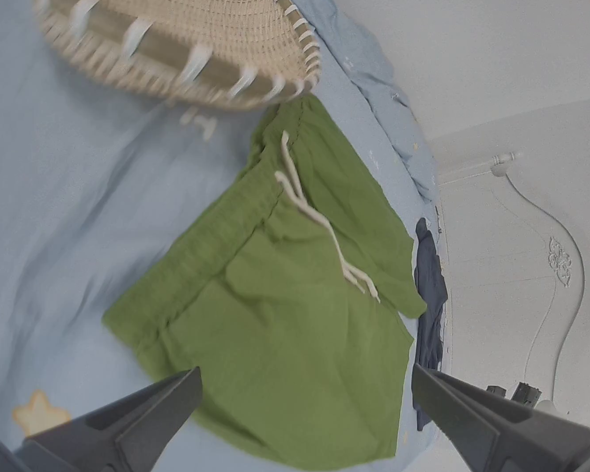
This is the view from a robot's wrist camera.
Less than 30 cm from the camera: is that where the spot at pixel (160,326) is? Return a boolean. -> true
Relative to the spot at pixel (142,232), how far back does the spot at pixel (477,186) sit in cm? Roughly is fine. Tell me briefly. -> 91 cm farther.
depth of the spot at pixel (361,393)
In cm, please. Roughly is fine. Answer in a sentence. -> The camera is 25 cm from the spot at pixel (361,393).
Find the distance between the spot at pixel (477,186) and the spot at pixel (319,333). In cm, please. Roughly is fine. Answer in a sentence. -> They're about 137 cm apart.
Find the distance between the spot at pixel (239,94) and the camera. In cm, please. Roughly is fine. Tell me briefly. -> Roughly 12 cm from the viewpoint.
Camera-to-spot at pixel (356,323) range in cm? Roughly is fine. Tell me briefly. -> Around 26 cm.
i need the depth for the spot at pixel (319,333)
In cm, please. Roughly is fine. Tell me briefly. -> Roughly 18 cm from the viewpoint.
